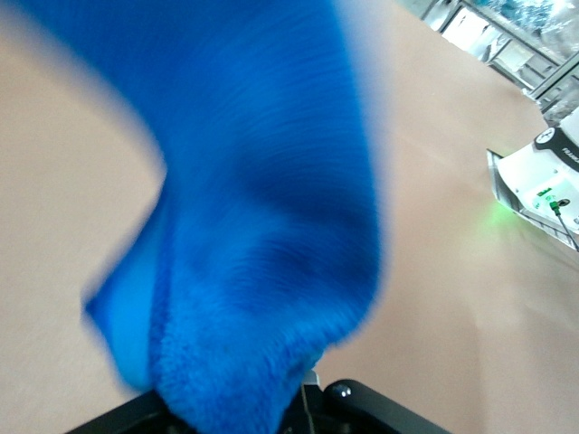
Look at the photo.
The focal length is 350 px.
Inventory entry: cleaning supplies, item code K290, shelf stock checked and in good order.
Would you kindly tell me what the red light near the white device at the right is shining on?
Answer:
The light near the white device is actually green, and it is shining on the beige surface.
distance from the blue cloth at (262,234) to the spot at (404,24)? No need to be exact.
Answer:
roughly 128 cm
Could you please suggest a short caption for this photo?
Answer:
Fuzzy fabric held by a black gripper
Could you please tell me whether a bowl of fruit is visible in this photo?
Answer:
No, there is no bowl of fruit in view.
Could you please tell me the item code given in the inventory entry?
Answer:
The item code given in the entry is K290.
